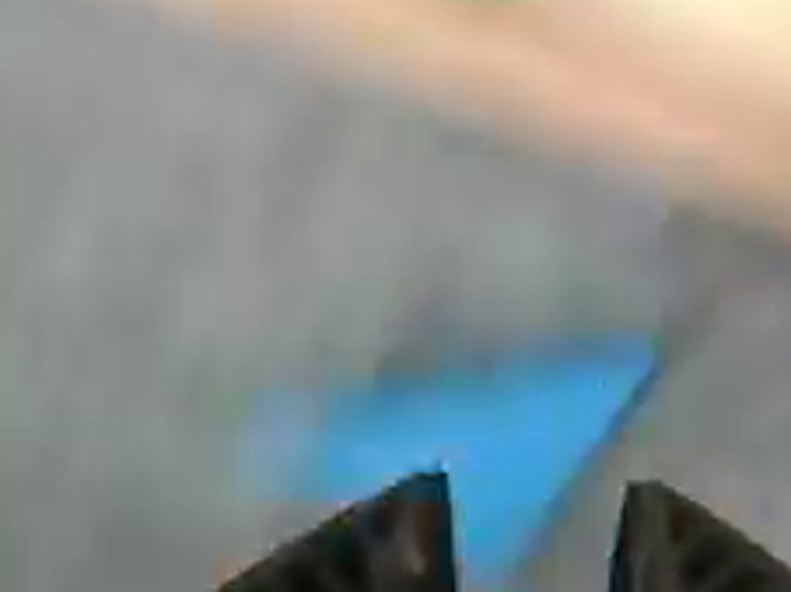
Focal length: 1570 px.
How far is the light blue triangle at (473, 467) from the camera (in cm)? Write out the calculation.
True span ≈ 2.6 cm
Edges: (455, 368), (494, 578)
Span in pixels = √((494 − 455)² + (578 − 368)²) = 214 px
Depth = focal length × true span / span in pixels = 1570 × 2.6 / 214 = 19.1 cm
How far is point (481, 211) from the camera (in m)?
0.17
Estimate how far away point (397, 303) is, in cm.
17.8
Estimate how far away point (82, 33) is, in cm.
16.5
